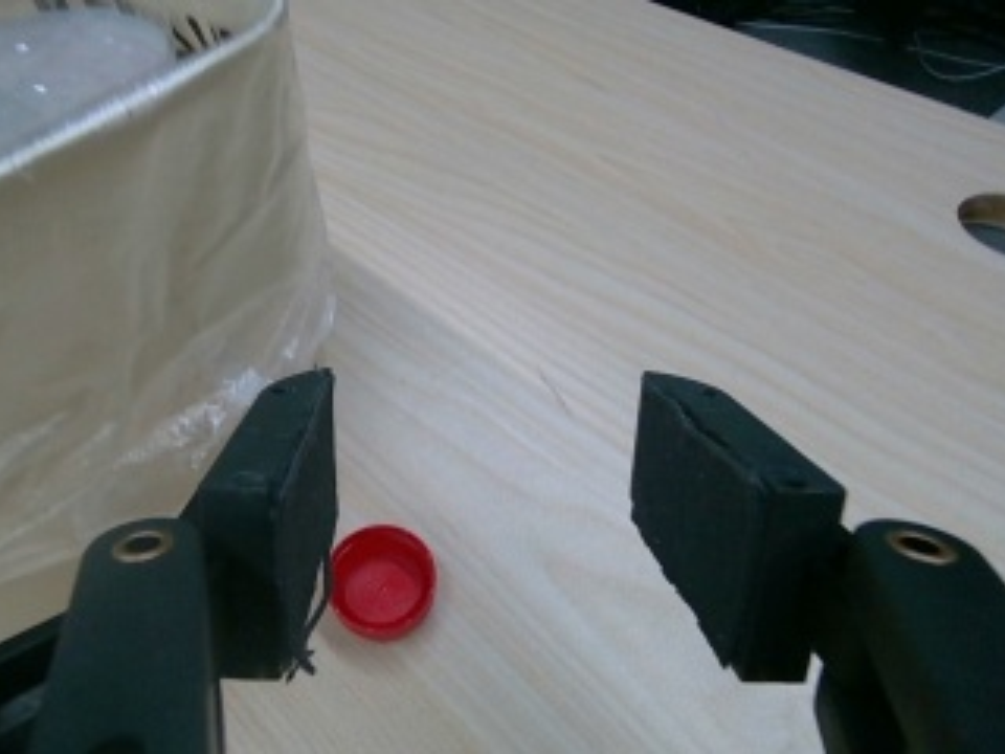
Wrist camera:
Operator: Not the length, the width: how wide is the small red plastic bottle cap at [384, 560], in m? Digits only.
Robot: 0.031
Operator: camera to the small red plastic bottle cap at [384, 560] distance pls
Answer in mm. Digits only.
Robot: 211
